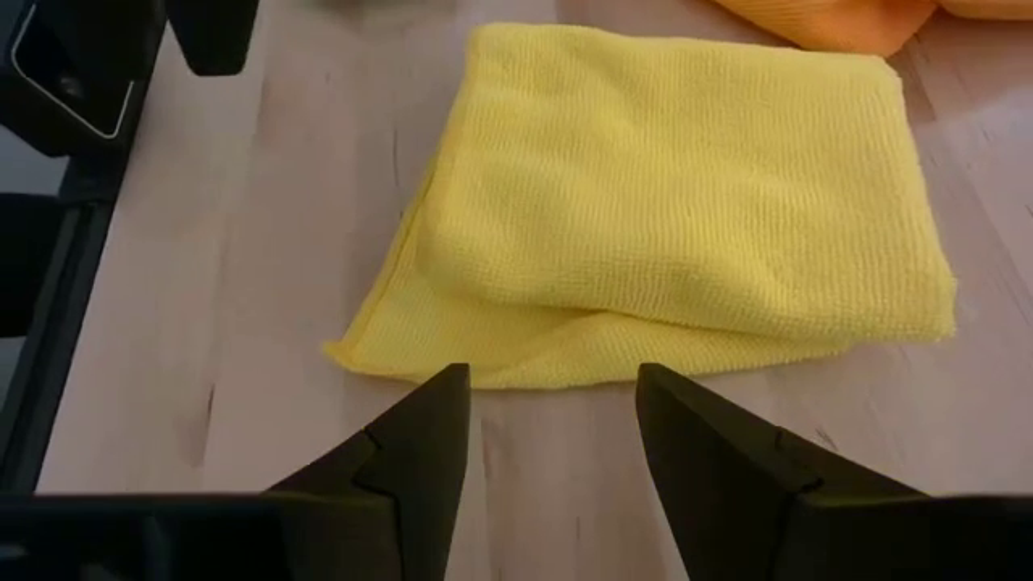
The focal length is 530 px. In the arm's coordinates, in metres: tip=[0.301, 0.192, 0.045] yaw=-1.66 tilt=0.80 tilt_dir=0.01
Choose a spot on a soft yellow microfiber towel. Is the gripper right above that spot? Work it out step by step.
Soft yellow microfiber towel: pixel (669, 217)
Going straight down, the gripper lands at: (568, 435)
Gap right in the picture: about 0.033 m
Gap up in the picture: about 0.059 m
Picture right, in the arm's axes = (cos(yaw), sin(yaw)) = (cos(-1.66), sin(-1.66)) = (-0.089, -0.996)
Picture up, in the arm's axes = (-sin(yaw), cos(yaw)) = (0.996, -0.089)
Move = gap right * picture right + gap up * picture up = 0.033 * (-0.089, -0.996) + 0.059 * (0.996, -0.089) = (0.056, -0.038) m
New position = tip + move = (0.301, 0.192) + (0.056, -0.038) = (0.357, 0.154) m
Distance to move = sqrt(0.056^2 + (-0.038)^2) = 0.068 m
Lined up (within 0.02 m)? 0.068 >= 0.02, so no
